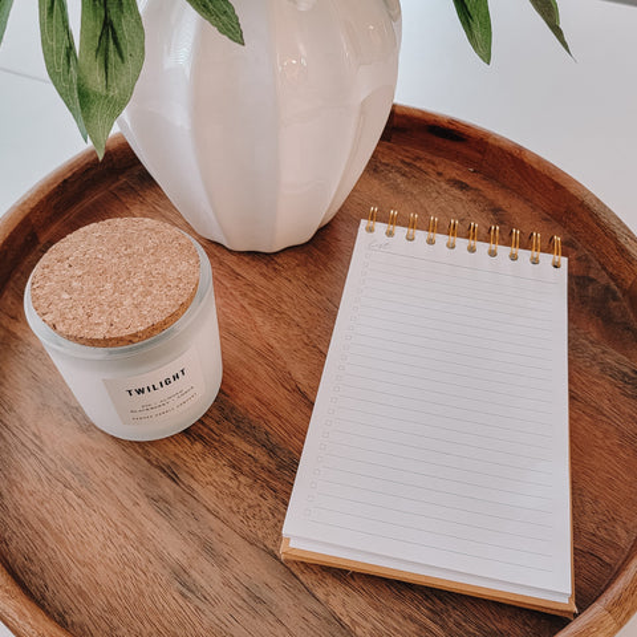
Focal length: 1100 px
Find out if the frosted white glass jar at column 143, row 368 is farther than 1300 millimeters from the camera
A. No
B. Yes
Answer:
A
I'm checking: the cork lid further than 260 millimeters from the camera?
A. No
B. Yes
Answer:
B
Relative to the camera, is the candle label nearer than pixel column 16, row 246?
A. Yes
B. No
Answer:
A
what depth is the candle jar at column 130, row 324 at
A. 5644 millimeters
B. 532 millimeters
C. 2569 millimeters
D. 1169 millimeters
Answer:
B
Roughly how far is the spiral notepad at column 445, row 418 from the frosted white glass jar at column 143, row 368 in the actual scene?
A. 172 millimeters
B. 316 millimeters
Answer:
A
